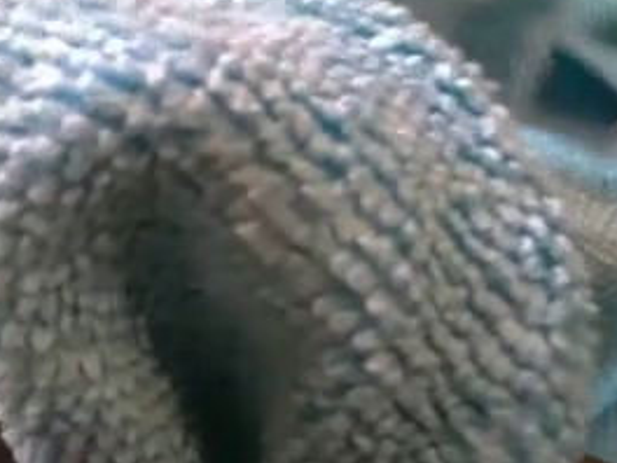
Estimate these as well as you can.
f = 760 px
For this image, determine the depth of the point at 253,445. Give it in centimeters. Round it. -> 7 centimeters
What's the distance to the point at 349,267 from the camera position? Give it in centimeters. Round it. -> 6 centimeters
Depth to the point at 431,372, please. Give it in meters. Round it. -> 0.06 meters
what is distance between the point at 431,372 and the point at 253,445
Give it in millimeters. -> 16 millimeters
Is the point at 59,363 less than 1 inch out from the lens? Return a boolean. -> False
